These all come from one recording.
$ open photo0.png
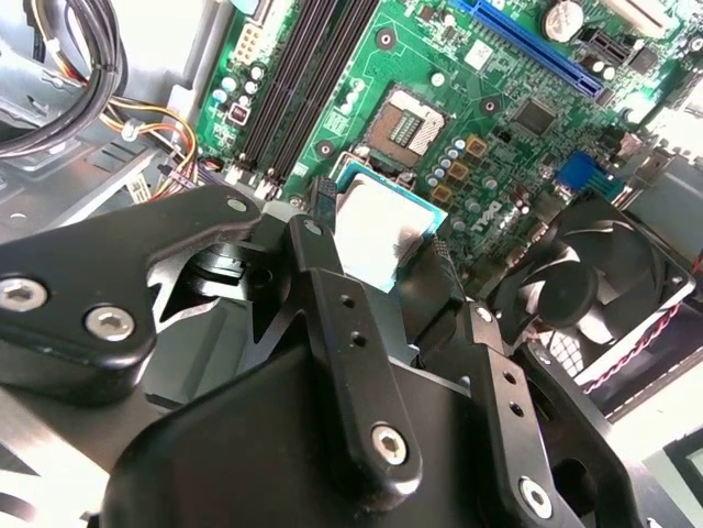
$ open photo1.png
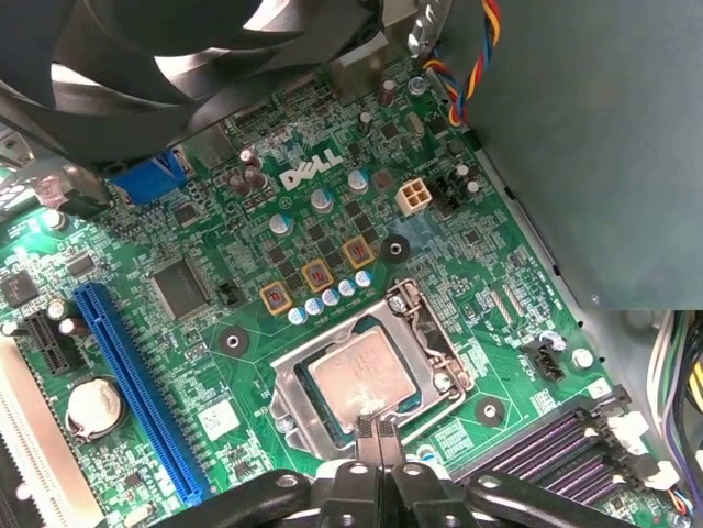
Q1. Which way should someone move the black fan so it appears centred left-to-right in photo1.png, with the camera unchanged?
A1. right

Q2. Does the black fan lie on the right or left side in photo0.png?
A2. right

